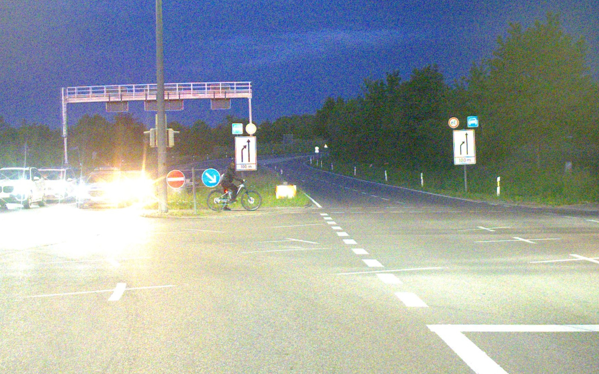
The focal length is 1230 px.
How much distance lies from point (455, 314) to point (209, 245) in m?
12.9

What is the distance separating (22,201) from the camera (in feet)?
159

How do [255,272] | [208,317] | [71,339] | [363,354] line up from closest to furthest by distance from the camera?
[363,354] → [71,339] → [208,317] → [255,272]

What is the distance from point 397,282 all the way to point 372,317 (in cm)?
415

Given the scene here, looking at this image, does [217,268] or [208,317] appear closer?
[208,317]

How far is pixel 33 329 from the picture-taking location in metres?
11.9

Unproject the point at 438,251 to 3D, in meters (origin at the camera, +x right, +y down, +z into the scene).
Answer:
(2.65, 1.22, 23.54)

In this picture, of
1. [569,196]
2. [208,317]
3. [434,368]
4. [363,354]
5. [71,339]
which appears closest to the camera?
[434,368]

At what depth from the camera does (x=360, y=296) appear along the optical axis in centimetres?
1515

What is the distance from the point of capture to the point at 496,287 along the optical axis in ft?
53.7

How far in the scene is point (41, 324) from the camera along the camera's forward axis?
1221 cm

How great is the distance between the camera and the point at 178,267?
1983 cm

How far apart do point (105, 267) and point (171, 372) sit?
10.5m

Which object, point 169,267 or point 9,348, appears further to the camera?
point 169,267

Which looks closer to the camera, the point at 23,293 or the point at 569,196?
the point at 23,293

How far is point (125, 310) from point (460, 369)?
5051 millimetres

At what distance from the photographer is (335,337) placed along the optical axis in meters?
11.4

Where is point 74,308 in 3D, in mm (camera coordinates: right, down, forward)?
(-2510, 1350, 13767)

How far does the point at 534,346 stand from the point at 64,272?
9609 millimetres

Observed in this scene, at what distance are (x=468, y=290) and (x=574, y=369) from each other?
633 cm

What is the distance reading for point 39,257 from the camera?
21.8 m

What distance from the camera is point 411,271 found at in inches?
751

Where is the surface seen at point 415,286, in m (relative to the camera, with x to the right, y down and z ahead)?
(1.55, 1.31, 16.47)
